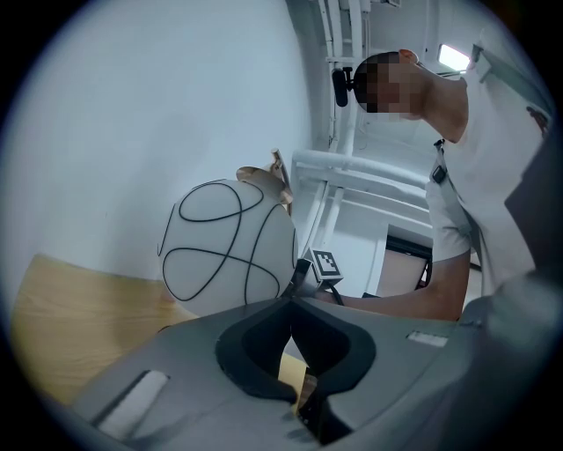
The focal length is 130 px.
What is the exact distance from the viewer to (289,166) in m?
1.24

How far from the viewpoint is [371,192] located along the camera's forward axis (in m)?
1.22

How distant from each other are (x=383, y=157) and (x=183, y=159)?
2.22 metres

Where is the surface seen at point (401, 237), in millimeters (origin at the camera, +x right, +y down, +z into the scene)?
(1548, 152, 1393)

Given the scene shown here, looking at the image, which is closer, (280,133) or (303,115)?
(280,133)

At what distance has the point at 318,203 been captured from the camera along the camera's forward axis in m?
1.34

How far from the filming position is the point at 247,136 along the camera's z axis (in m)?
0.64

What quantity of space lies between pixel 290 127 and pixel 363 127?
1.55m

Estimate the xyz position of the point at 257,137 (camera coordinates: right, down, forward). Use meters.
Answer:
(-0.155, -0.533, 0.712)

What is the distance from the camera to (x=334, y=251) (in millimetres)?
1345

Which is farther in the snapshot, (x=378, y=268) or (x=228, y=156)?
(x=378, y=268)

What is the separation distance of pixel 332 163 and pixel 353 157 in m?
0.20

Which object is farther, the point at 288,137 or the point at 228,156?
the point at 288,137

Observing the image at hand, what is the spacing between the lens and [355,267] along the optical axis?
48.83 inches

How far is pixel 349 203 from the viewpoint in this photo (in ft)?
4.91

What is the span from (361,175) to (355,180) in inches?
3.37

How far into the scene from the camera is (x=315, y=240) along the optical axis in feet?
4.04

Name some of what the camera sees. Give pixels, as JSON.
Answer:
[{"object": "globe", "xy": [227, 248]}]
